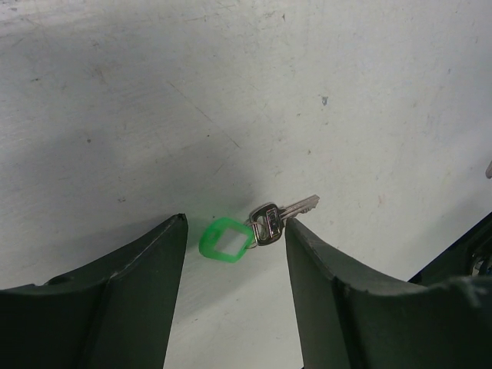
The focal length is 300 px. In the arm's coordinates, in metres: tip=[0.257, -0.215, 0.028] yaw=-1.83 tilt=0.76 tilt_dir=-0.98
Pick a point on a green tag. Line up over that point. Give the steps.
Green tag: pixel (226, 240)
Spot straight below the gripper: (218, 210)
Error right in the picture ≈ 0.002 m
Error up in the picture ≈ -0.017 m
Picture right, in the arm's axes = (cos(yaw), sin(yaw)) = (cos(-1.83), sin(-1.83)) = (-0.256, -0.967)
Picture up, in the arm's axes = (-sin(yaw), cos(yaw)) = (0.967, -0.256)
Move = error right × picture right + error up × picture up = 0.002 × (-0.256, -0.967) + (-0.017) × (0.967, -0.256) = (-0.017, 0.002) m
New position = tip + move = (0.257, -0.215) + (-0.017, 0.002) = (0.240, -0.213) m
Length of the move = √((-0.017)² + 0.002²) = 0.017 m
Already lined up (within 0.02 m)? 0.017 < 0.02, so yes
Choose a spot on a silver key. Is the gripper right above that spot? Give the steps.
Silver key: pixel (267, 219)
Spot straight below the gripper: (218, 210)
Error right in the picture ≈ 0.030 m
Error up in the picture ≈ -0.012 m
Picture right, in the arm's axes = (cos(yaw), sin(yaw)) = (cos(-1.83), sin(-1.83)) = (-0.256, -0.967)
Picture up, in the arm's axes = (-sin(yaw), cos(yaw)) = (0.967, -0.256)
Move = error right × picture right + error up × picture up = 0.030 × (-0.256, -0.967) + (-0.012) × (0.967, -0.256) = (-0.019, -0.026) m
New position = tip + move = (0.257, -0.215) + (-0.019, -0.026) = (0.238, -0.241) m
Length of the move = √((-0.019)² + (-0.026)²) = 0.032 m
Lined up (within 0.02 m)? 0.032 ≥ 0.02, so no
